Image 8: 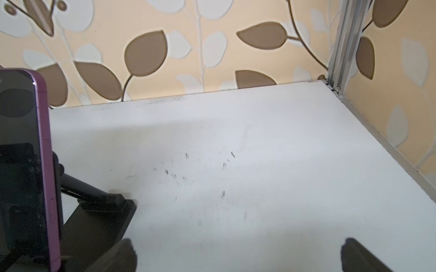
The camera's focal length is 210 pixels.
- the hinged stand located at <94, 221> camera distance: 25.7 centimetres.
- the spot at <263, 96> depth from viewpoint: 43.4 centimetres.
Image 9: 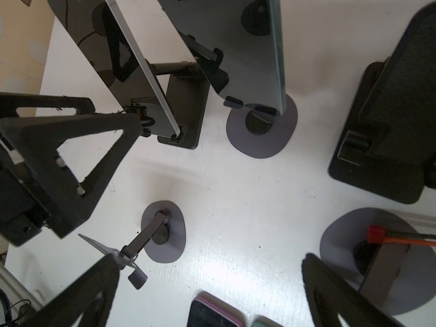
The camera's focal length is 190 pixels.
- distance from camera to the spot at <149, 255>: 28.3 centimetres.
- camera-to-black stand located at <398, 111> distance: 12.0 centimetres.
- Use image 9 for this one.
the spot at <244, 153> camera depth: 23.7 centimetres.
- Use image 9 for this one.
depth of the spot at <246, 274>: 22.6 centimetres.
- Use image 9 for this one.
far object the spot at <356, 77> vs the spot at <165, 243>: The spot at <165, 243>.
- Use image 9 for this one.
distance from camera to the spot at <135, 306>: 28.7 centimetres.
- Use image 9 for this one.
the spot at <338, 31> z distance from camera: 20.7 centimetres.
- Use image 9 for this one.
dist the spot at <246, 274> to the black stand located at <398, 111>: 20.2 centimetres.
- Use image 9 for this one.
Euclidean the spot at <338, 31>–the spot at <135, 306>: 43.4 centimetres.
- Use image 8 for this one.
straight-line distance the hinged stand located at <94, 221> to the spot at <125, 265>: 19.6 centimetres.
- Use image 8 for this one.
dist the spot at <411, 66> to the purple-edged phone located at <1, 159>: 49.7 centimetres.
